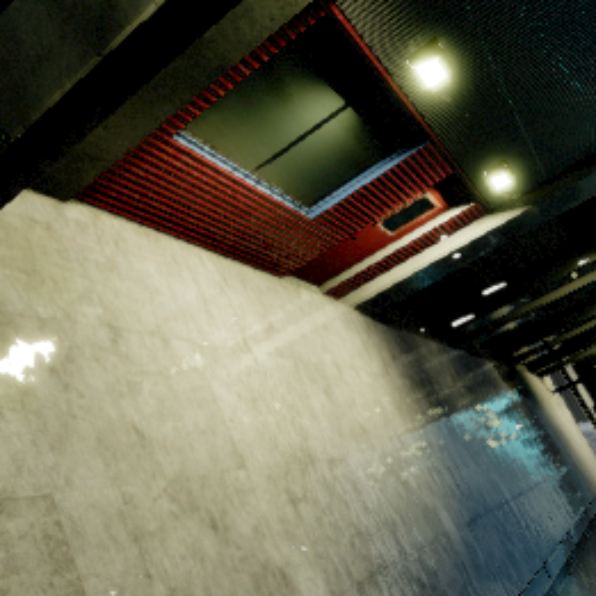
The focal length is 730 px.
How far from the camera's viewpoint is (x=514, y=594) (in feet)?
38.8

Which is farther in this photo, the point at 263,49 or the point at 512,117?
the point at 512,117

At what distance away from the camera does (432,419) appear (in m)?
13.3

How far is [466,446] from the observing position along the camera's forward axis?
47.5 feet

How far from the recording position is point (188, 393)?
605cm

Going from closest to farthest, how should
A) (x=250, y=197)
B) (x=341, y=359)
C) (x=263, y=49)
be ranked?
(x=263, y=49) → (x=250, y=197) → (x=341, y=359)

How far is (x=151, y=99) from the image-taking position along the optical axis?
5.31 meters

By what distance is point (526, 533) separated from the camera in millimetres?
14980

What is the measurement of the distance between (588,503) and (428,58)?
2220cm

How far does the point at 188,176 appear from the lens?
6.90 meters

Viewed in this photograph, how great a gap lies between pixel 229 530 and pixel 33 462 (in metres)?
2.01

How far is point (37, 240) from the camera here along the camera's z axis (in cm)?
523

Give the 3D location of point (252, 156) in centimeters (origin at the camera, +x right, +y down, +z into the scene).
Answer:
(-51, -136, 738)

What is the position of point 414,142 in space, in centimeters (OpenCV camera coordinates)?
(115, -165, 865)

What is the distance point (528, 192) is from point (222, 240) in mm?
5166

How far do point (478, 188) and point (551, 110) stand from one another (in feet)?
4.85

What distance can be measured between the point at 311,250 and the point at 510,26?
3585 millimetres

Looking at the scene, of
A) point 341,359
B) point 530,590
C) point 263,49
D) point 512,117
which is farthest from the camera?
point 530,590

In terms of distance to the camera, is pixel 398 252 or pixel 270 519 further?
pixel 398 252

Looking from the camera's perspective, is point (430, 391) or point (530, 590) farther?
point (430, 391)

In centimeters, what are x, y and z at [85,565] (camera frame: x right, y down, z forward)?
(-120, 152, 389)

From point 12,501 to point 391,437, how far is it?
748cm

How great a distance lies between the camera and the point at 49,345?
4672 mm
